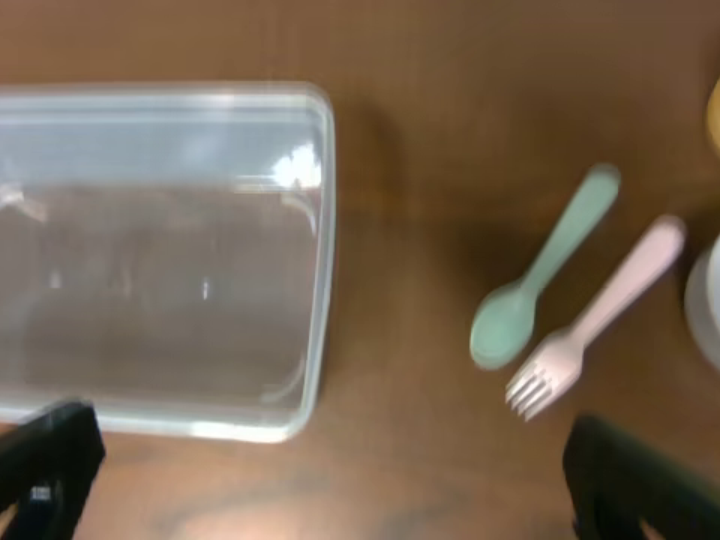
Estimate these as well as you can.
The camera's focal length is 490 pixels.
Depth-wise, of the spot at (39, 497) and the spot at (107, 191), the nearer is the spot at (39, 497).
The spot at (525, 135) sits 36 cm from the camera.
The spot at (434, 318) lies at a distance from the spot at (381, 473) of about 10 cm.
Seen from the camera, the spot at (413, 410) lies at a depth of 31 cm.
